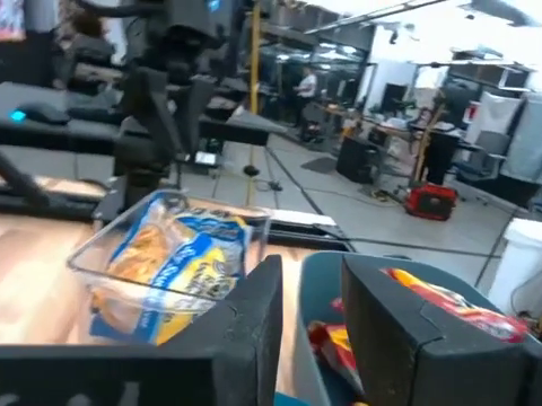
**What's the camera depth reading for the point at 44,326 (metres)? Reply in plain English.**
About 0.36 metres from the camera.

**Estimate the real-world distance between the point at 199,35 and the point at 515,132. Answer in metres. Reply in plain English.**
5.53 metres or so.

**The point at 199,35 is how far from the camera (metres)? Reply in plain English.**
About 0.35 metres from the camera.

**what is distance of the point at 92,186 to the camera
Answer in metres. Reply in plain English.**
Roughly 0.71 metres from the viewpoint.

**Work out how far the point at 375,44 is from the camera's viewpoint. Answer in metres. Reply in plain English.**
It's roughly 4.89 metres from the lens.

